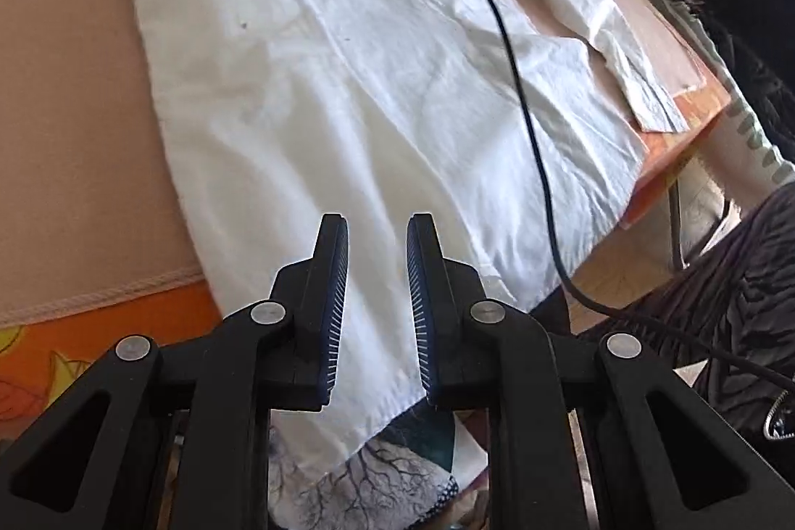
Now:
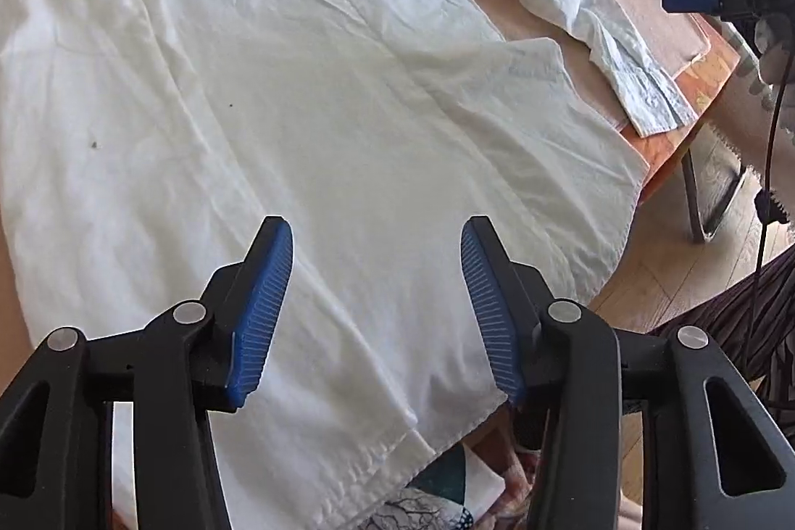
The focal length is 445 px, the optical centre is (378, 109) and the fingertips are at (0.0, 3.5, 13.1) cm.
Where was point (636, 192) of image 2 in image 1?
[637, 168]
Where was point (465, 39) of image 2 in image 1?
[515, 29]
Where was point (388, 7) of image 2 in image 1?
out of view
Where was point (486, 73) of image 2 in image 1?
[532, 55]
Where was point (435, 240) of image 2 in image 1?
[501, 156]
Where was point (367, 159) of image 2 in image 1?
[449, 96]
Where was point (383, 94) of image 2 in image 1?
[458, 57]
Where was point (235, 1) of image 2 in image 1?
out of view
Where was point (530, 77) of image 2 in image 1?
[562, 65]
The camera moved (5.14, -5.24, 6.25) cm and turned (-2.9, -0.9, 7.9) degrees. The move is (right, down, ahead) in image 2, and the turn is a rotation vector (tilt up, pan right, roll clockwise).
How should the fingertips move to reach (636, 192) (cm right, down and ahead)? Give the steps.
In image 1: (637, 168)
Lens distortion: too large to triangulate
Depth by eye ≈ 25.1 cm
Right of the camera ≈ 16.8 cm
Down from the camera ≈ 5.4 cm
From the fingertips = (right, down, depth) − fingertips = (16.8, 5.4, 25.1) − (0.0, 3.5, 13.1) = (16.8, 1.9, 12.0) cm
If I closed now, would that point be between the fingertips? no
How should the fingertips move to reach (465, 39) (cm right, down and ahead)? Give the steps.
In image 1: (515, 29)
Lens distortion: small
Without the rotation = (515, 29) rotated by (2.9, 0.9, -7.9) degrees = (510, -14)
Disparity in y = -14 − 39 = -53 px
Pixels from centre = -14 − 109 = -123 px
Depth = (focal length × move down − pixels from centre × move ahead) / disparity = (445 × (-5.24) − (-123) × 6.25) / (-53) = (-2331.8 − (-768.75)) / (-53) = -1563.05 / (-53) = 29.5 cm
Right of the camera ≈ 5.9 cm
Down from the camera ≈ -4.7 cm
From the fingertips = (right, down, depth) − fingertips = (5.9, -4.7, 29.5) − (0.0, 3.5, 13.1) = (5.9, -8.2, 16.4) cm
If I closed now, would that point be between the fingertips? no
